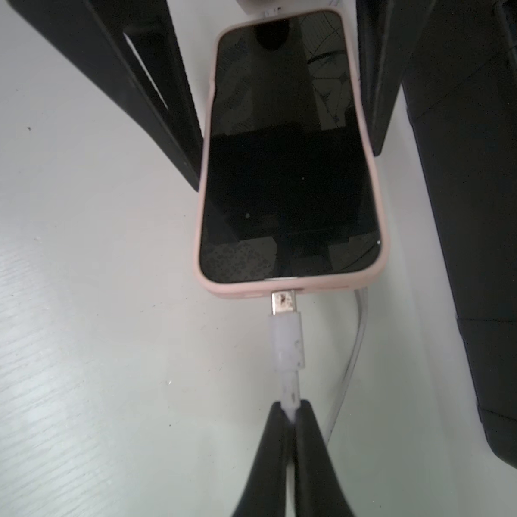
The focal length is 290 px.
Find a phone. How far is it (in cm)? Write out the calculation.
Location: (290, 214)
Edges: (202, 160), (370, 146)
Size in the image = √((370 - 202)² + (160 - 146)²) = 169 px
True size ≈ 6.0 cm
Depth = focal length · true size / size in the image = 290 · 6.0 / 169 = 10.3 cm
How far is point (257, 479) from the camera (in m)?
0.065
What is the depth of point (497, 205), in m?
0.204
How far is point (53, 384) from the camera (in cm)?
15.6
